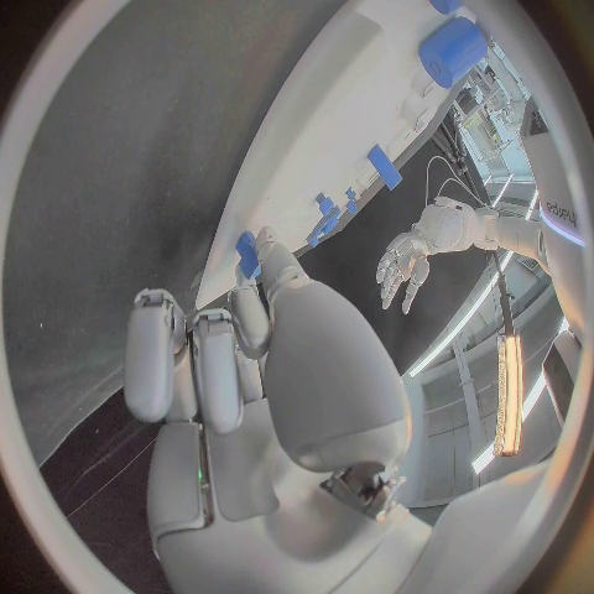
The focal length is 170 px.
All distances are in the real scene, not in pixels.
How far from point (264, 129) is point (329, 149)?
4.4cm

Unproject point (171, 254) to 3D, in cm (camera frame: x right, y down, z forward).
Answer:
(-7.4, -2.1, 8.5)

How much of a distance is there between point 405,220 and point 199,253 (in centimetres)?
97.6

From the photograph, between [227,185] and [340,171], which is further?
[340,171]

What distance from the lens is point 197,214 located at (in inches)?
3.15

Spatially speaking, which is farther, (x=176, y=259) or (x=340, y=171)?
(x=340, y=171)

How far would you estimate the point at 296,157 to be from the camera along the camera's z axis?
2.89 inches

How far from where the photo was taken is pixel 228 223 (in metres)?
0.098

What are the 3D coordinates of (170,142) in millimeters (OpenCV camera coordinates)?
(-42, -43, 39)

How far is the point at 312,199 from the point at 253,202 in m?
0.072

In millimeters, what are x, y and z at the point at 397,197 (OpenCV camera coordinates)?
(564, -424, 720)

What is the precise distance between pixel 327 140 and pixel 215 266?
4.52 inches

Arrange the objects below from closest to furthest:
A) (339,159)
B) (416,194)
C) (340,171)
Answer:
(339,159) → (340,171) → (416,194)

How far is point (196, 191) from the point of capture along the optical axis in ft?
0.220

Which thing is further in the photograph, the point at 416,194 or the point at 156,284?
the point at 416,194

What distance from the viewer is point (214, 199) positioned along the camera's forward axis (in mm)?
82

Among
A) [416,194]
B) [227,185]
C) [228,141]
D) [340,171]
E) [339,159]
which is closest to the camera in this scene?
[228,141]

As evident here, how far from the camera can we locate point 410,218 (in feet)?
2.383

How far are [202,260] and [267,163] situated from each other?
0.081 metres

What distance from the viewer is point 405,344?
111.0 cm

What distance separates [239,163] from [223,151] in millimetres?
14

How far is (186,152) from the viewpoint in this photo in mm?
48

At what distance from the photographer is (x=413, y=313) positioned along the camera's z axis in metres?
1.052
